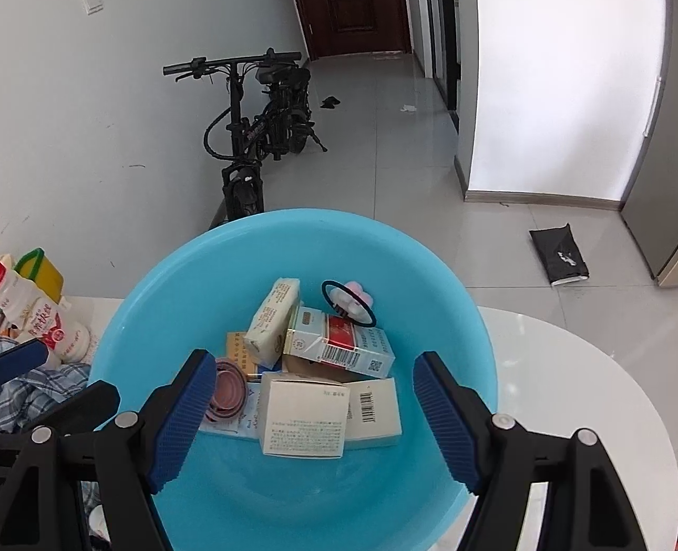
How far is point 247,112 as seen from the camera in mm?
1858

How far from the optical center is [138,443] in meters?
0.064

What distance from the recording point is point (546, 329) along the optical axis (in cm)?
30.1

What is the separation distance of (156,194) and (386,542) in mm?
1317

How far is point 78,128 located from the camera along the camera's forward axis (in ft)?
2.206

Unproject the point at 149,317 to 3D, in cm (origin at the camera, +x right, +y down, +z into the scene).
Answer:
(-17.1, 3.9, 25.5)

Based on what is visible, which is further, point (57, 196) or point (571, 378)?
point (57, 196)

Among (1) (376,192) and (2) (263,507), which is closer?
(2) (263,507)

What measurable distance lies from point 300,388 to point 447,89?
2.379 meters

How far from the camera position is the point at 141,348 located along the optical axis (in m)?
0.246

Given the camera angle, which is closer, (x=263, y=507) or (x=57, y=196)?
(x=263, y=507)

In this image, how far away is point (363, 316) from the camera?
0.919 feet

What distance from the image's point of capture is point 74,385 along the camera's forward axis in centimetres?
28.5

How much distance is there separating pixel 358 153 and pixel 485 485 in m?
1.925

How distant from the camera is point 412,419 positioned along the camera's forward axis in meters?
0.242

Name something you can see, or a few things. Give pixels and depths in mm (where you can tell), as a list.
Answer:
- white table (603, 390)
- black hair tie (348, 300)
- black bike (256, 127)
- red-and-white carton (340, 343): 246 mm

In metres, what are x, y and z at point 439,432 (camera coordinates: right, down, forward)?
(0.033, 0.050, 0.091)

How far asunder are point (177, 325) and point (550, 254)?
1357 millimetres
